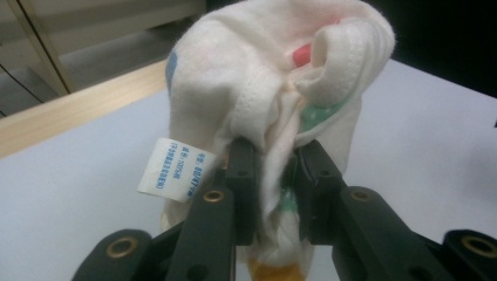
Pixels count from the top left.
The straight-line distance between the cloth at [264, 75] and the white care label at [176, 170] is 46 mm.
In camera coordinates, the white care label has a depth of 91 mm.
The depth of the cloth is 89 mm.
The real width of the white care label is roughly 19 mm.
